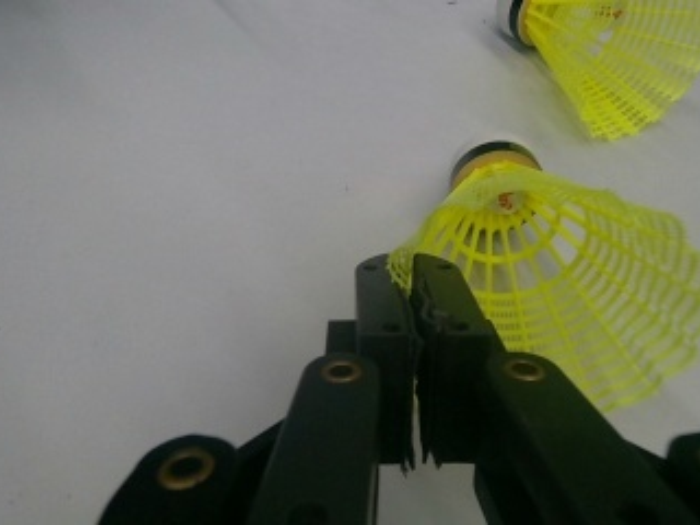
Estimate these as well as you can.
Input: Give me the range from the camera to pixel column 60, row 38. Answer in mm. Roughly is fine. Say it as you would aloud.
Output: one hundred eighty-five millimetres
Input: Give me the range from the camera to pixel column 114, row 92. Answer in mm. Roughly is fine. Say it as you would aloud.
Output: one hundred seventy millimetres
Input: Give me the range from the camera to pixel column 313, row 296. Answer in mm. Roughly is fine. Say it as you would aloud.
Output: one hundred thirty-one millimetres
